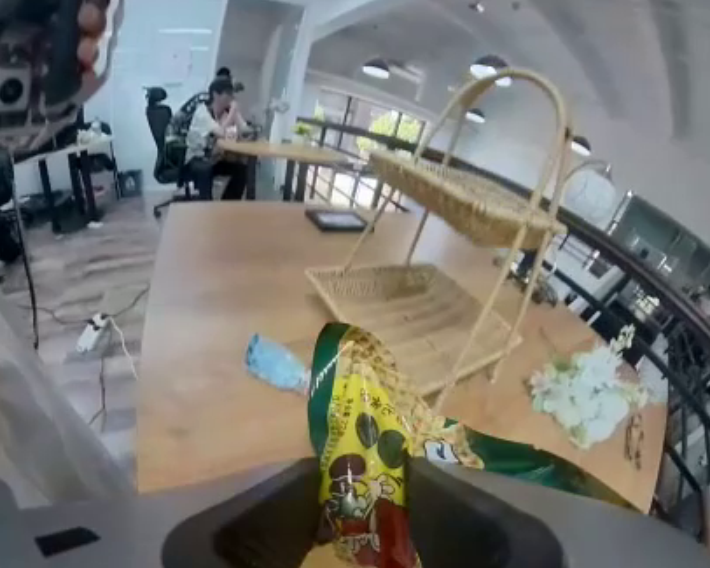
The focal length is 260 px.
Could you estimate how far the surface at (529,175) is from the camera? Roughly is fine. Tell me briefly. The distance between the lens and the surface at (529,175) is 182 inches.
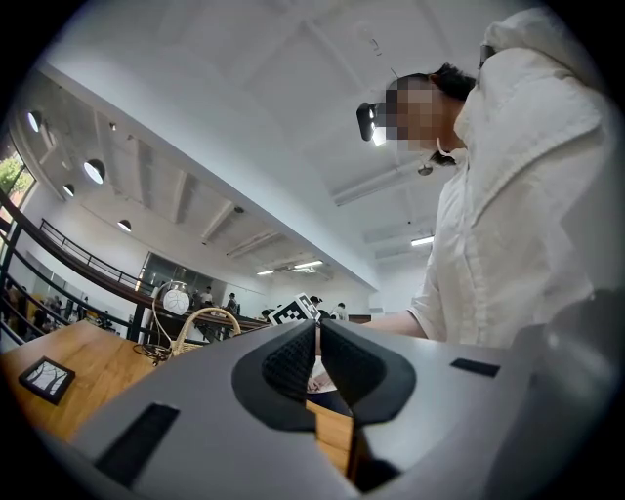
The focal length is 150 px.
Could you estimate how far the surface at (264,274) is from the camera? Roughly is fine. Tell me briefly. The distance between the lens and the surface at (264,274) is 233 inches.
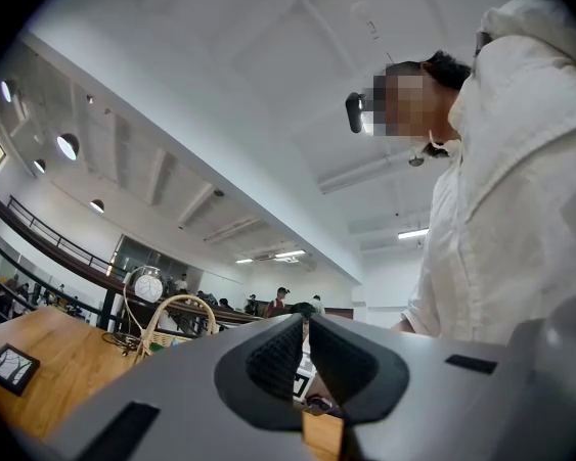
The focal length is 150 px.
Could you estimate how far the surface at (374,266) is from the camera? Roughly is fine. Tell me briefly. The distance between the lens and the surface at (374,266) is 154 inches.
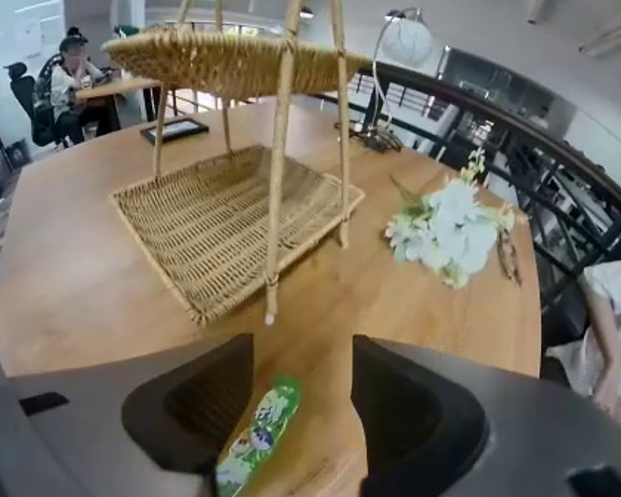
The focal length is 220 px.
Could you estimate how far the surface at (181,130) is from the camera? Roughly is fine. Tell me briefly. The distance between the lens and the surface at (181,130) is 18 inches.
